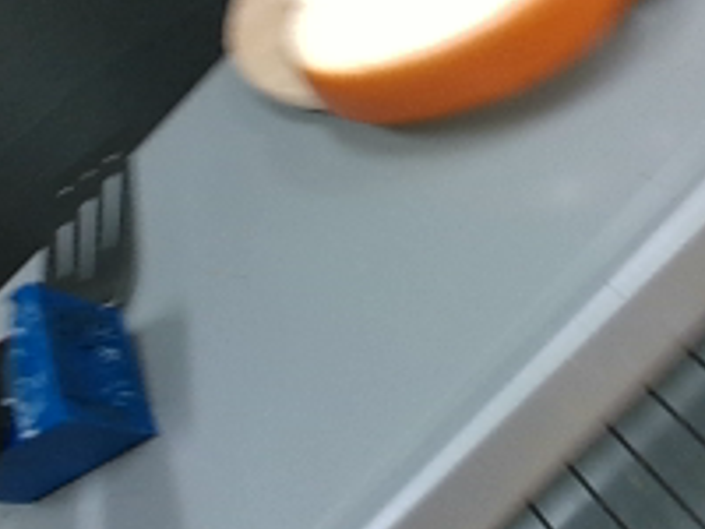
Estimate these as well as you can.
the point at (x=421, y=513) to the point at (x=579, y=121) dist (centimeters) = 10
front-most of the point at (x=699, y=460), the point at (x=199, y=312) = point at (x=199, y=312)
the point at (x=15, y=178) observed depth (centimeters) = 57
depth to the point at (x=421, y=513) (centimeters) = 25
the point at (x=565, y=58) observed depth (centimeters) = 26
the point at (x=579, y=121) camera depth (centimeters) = 27
